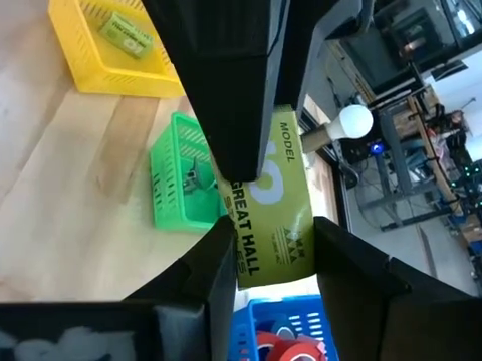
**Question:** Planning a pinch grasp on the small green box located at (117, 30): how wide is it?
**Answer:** 28 mm.

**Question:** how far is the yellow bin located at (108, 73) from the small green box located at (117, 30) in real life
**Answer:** 90 mm.

